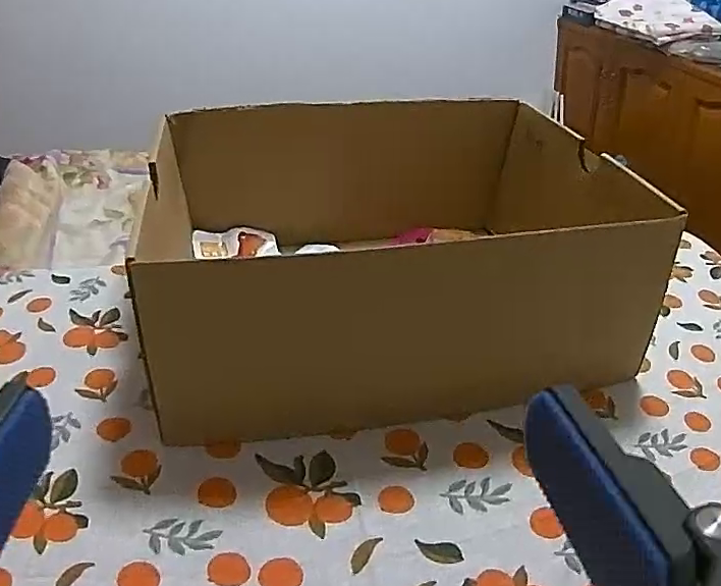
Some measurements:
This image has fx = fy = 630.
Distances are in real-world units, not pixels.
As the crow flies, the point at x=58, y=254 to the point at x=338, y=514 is 35.3in.
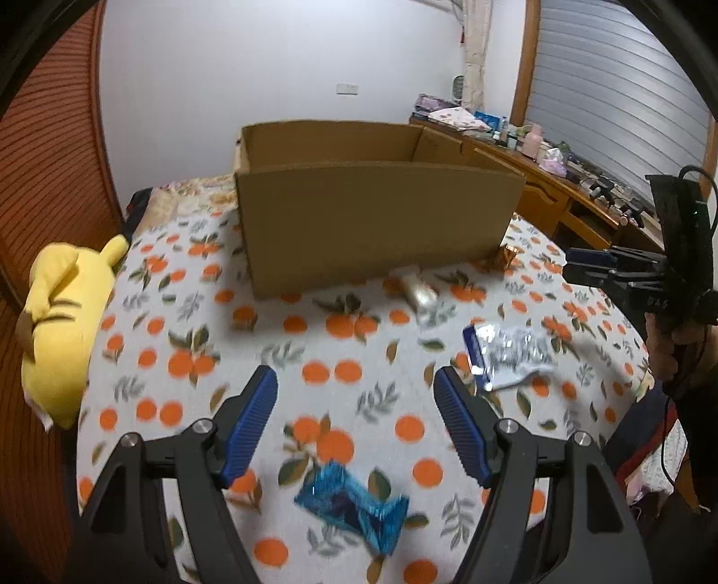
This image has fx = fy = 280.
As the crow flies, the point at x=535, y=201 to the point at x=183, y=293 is 62.8in.
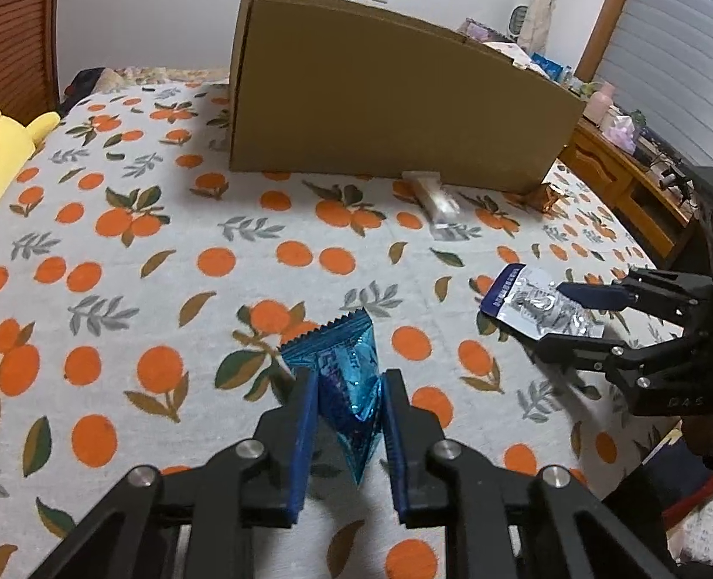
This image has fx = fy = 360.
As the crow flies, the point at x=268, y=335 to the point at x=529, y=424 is 5.4in.
